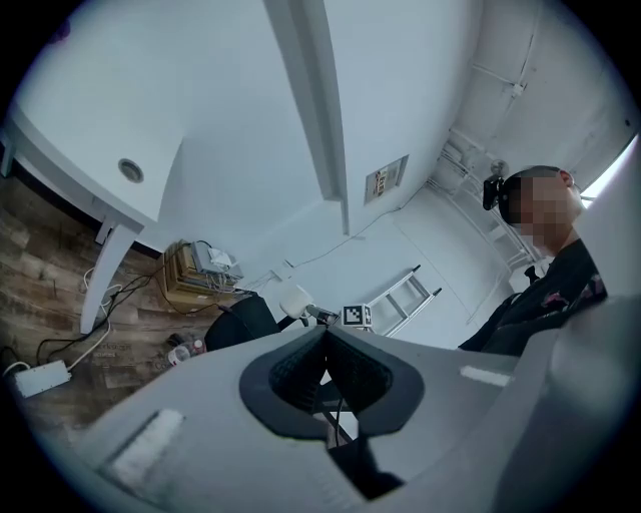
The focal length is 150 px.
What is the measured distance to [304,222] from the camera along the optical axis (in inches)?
53.42

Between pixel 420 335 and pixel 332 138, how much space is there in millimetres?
1940

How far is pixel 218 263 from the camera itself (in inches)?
34.16

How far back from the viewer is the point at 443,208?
5.726 ft

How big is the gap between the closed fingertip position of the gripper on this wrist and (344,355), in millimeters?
29

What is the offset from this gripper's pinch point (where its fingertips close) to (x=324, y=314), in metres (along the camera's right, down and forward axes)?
(-0.013, 0.134, 0.323)

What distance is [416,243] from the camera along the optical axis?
5.497 feet

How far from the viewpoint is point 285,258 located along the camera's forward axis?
62.00 inches

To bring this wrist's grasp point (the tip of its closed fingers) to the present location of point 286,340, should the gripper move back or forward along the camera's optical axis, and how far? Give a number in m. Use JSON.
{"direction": "back", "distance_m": 0.027}

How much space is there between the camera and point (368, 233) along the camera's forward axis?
1.779 metres

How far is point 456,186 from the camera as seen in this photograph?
147.3 centimetres

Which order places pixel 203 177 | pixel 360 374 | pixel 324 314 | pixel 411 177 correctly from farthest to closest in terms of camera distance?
pixel 411 177
pixel 203 177
pixel 324 314
pixel 360 374

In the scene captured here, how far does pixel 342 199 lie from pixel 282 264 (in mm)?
899

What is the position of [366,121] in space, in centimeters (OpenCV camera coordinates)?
(23.3, -74.9, 69.9)

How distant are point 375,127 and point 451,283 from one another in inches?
70.42

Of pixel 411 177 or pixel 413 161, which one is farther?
pixel 411 177

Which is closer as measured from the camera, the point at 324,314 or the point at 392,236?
the point at 324,314

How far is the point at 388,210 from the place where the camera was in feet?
5.810

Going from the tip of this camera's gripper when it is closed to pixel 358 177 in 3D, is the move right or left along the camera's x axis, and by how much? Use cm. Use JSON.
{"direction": "right", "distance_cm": 23.4}

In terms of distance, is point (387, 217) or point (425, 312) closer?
point (425, 312)

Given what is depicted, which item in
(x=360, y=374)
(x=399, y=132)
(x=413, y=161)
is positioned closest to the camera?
(x=360, y=374)

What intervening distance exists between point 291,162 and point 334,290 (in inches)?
50.67

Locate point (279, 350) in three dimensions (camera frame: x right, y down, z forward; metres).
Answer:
(-0.024, 0.052, 0.070)

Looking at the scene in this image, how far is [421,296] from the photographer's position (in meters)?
1.505

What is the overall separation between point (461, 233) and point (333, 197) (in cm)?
178.0

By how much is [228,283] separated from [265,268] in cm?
53.8

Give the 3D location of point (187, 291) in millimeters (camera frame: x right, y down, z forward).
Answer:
(-858, 246, 736)
